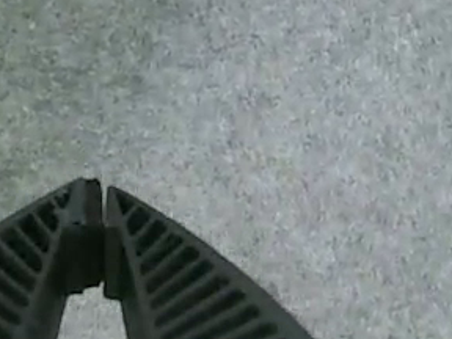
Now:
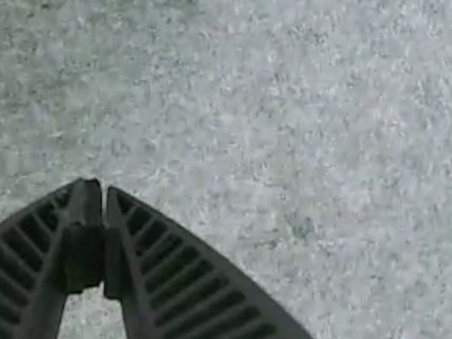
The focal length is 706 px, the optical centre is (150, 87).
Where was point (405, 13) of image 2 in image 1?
[359, 67]
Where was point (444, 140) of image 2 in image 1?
[408, 190]
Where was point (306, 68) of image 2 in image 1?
[260, 132]
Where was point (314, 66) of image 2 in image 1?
[268, 130]
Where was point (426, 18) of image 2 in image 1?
[381, 70]
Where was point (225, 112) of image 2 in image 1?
[179, 185]
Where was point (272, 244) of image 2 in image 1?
hidden
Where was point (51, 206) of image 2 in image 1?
on the gripper
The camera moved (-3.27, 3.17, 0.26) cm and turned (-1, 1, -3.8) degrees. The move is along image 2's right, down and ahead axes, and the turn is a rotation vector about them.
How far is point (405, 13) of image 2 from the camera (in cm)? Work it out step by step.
In image 1: (359, 67)
Lens distortion: small
With the camera's turn undone = (359, 67) rotated by (1, -1, 3.8) degrees = (347, 68)
Parallax in x = 347 - 405 = -58 px
Pixels from centre = 347 - 150 = 197 px
Depth = (focal length × move right - pixels from centre × move ahead) / parallax = (706 × (-3.27) - 197 × 0.26) / (-58) = (-2308.62 - 51.22) / (-58) = -2359.84 / (-58) = 40.7 cm
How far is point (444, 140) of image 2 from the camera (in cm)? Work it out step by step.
In image 1: (408, 190)
Lens distortion: small
With the camera's turn undone = (408, 190) rotated by (1, -1, 3.8) degrees = (387, 193)
Parallax in x = 387 - 444 = -57 px
Pixels from centre = 387 - 150 = 237 px
Depth = (focal length × move right - pixels from centre × move ahead) / parallax = (706 × (-3.27) - 237 × 0.26) / (-57) = (-2308.62 - 61.62) / (-57) = -2370.24 / (-57) = 41.6 cm
